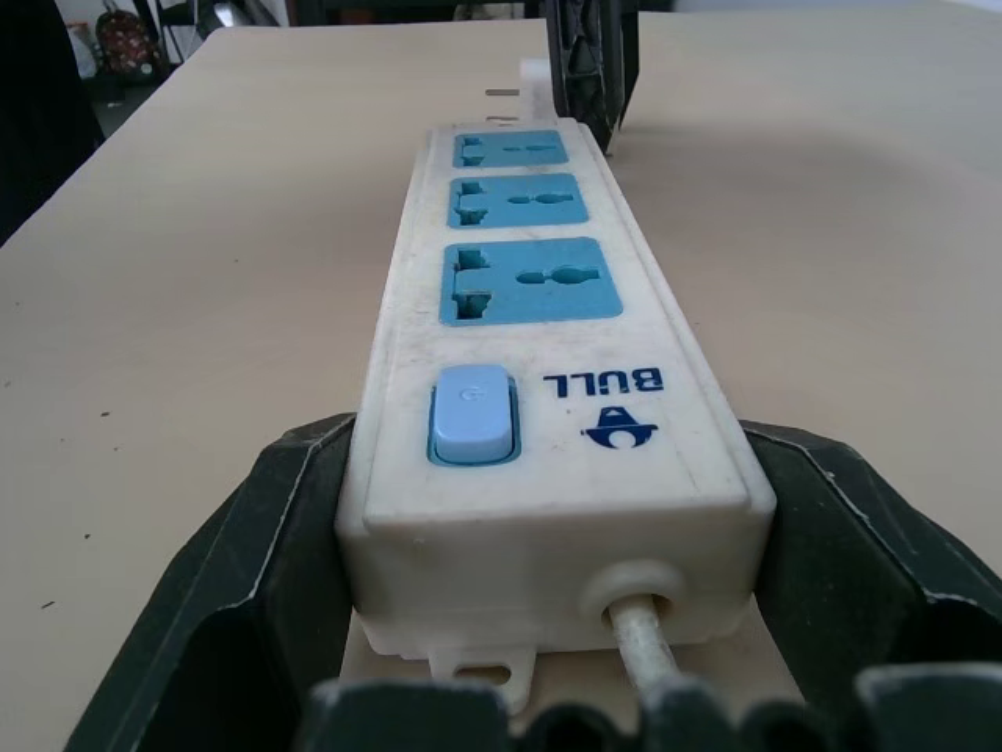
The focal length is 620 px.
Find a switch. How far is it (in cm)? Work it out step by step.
Location: (473, 417)
Endpoints: (434, 414), (511, 414)
Span in the image = 511 - 434 = 77 px
Physical span ≈ 1.0 cm
Distance = focal length × physical span / span in the image = 620 × 1.0 / 77 = 8.1 cm
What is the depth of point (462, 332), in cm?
10.6
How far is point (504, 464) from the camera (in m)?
0.08
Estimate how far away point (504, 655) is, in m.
0.09
